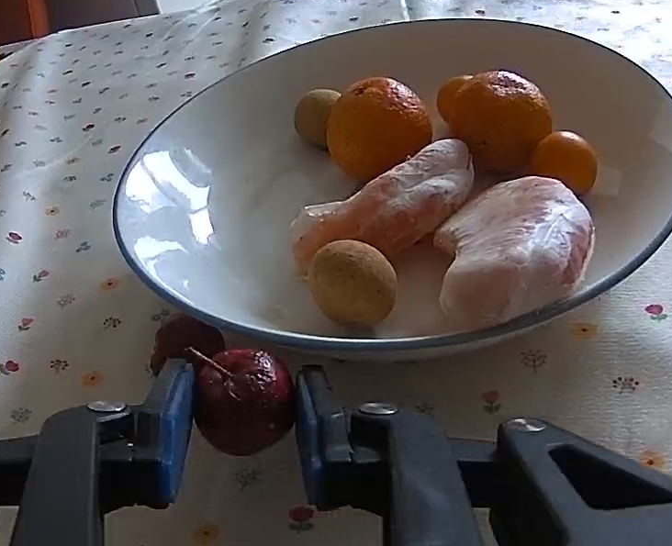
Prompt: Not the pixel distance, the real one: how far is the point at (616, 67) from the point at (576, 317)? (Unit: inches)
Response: I get 4.4 in.

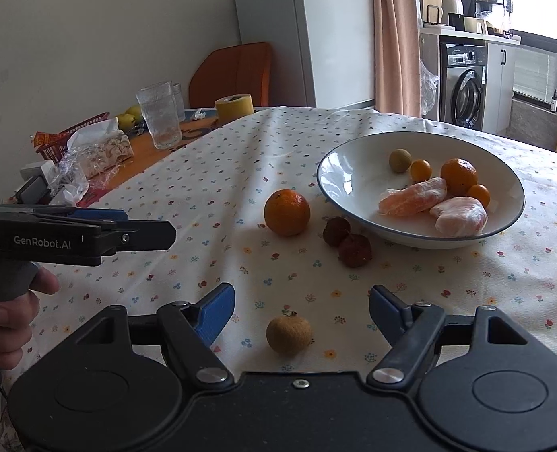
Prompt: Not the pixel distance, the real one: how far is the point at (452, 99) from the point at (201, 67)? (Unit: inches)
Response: I get 54.6 in.

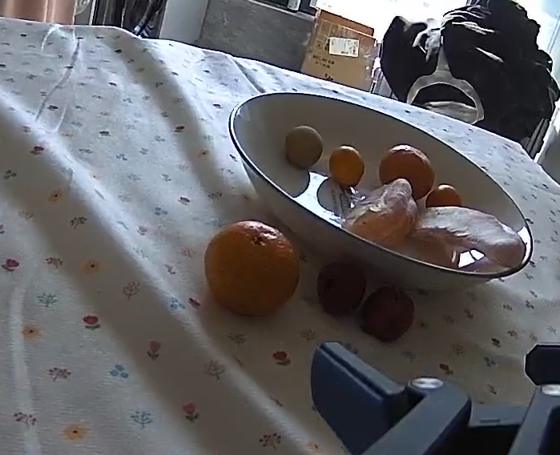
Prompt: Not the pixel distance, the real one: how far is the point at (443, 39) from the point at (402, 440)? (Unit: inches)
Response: I get 53.9 in.

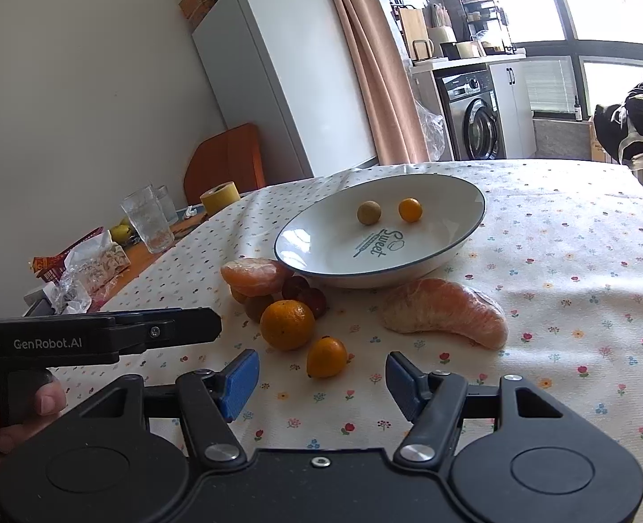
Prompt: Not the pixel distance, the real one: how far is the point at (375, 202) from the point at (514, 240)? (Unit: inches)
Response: I get 6.4 in.

